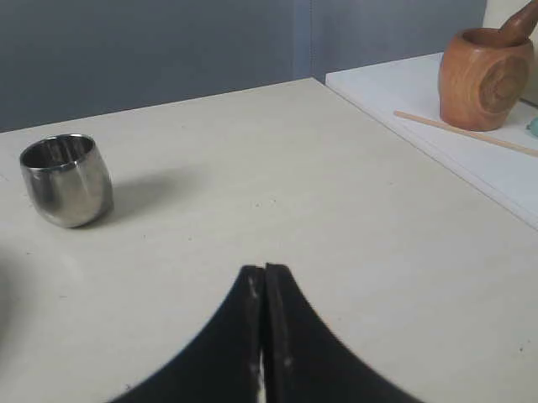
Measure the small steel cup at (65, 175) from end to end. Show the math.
Actual size: about 9.5 cm
Edges: (52, 136), (82, 226)
Size in pixels = sqrt((82 - 52)^2 + (226 - 136)^2) = 95 px
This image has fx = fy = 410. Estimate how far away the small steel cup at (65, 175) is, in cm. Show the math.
Distance = focal length * actual size / size in pixels = 410 * 9.5 / 95 = 41.0 cm
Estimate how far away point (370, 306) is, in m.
0.325
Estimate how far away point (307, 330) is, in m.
0.082
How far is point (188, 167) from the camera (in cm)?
50.4
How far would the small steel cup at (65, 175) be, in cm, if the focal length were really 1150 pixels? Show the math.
Distance = focal length * actual size / size in pixels = 1150 * 9.5 / 95 = 115.0 cm
